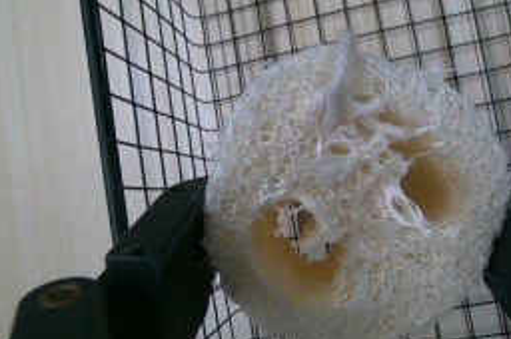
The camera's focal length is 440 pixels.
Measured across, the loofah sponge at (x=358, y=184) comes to 5.6 cm.
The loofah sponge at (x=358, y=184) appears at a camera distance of 7.8 cm.
